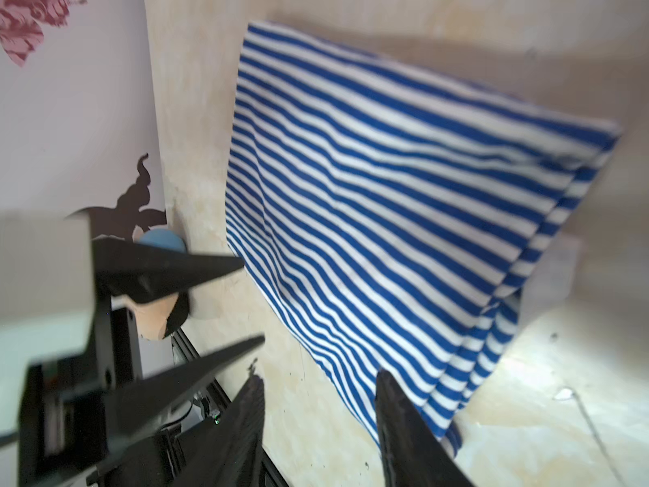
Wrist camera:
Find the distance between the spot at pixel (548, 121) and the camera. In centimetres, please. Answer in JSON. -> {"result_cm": 9.1}
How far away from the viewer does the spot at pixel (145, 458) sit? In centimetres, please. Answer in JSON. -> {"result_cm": 31.5}
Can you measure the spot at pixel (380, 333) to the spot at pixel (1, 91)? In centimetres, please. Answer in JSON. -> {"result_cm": 62.2}
